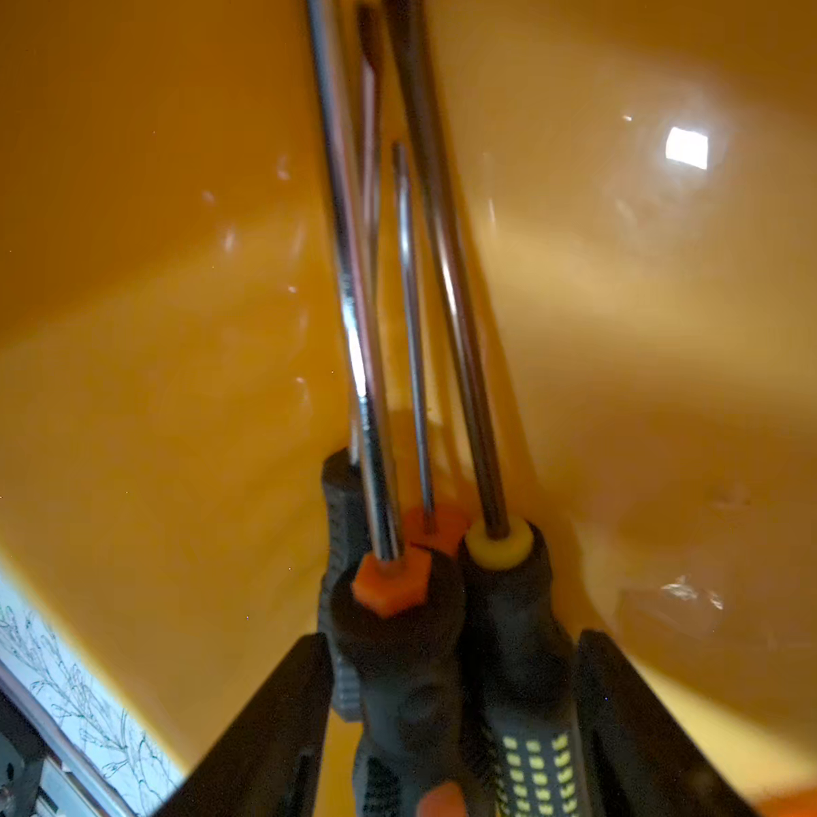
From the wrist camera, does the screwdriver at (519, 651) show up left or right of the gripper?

right

